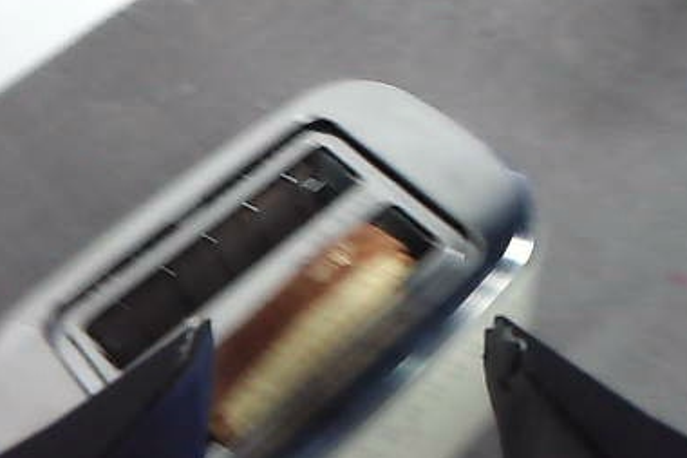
What is the separation between the fingertips and the toaster at (474, 189)?
A: 161 mm
B: 669 mm
C: 259 mm
D: 416 mm
C: 259 mm
How far to go forward till I'm level with the bread at (311, 332)?
A: 1329 mm
B: 344 mm
C: 175 mm
D: 676 mm
C: 175 mm
From the wrist camera, does the bread at (311, 332) show up left or right of the gripper?
A: right
B: left
B: left
